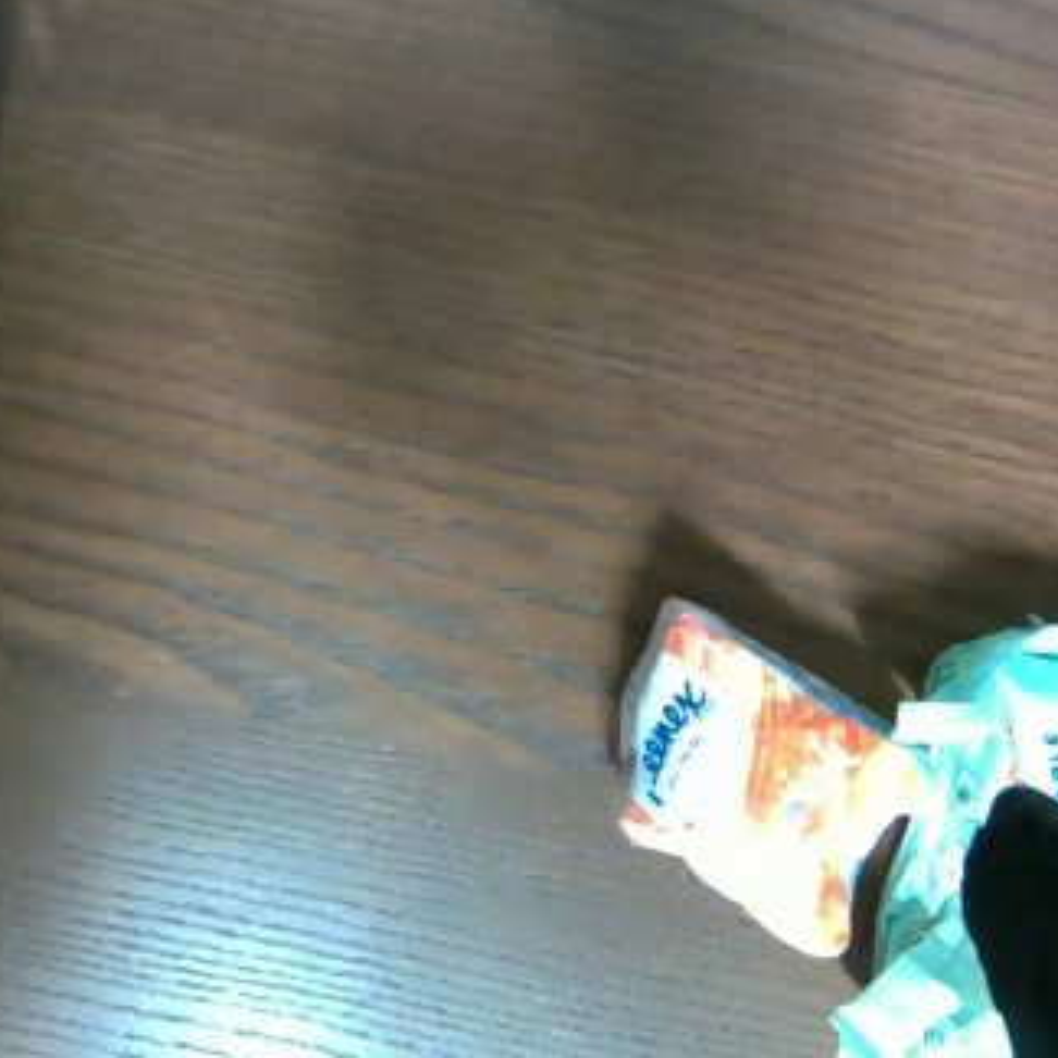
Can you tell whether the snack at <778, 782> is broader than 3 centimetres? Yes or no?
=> Yes.
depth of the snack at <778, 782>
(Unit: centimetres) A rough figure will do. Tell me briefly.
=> About 22 centimetres.
